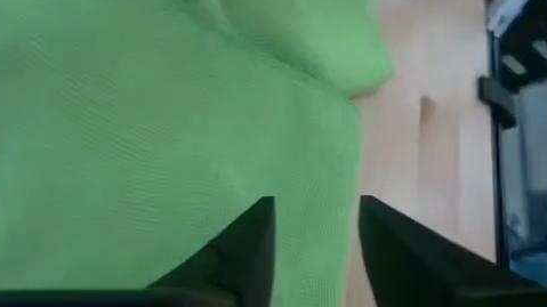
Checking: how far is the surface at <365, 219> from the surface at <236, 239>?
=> 0.038 m
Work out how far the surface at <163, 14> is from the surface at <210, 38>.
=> 0.025 m
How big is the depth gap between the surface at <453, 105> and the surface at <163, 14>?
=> 0.124 m
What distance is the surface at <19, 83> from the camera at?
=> 0.148 m
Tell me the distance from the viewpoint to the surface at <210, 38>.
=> 0.189 m
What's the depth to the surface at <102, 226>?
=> 0.151 m
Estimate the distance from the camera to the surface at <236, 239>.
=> 0.077 m
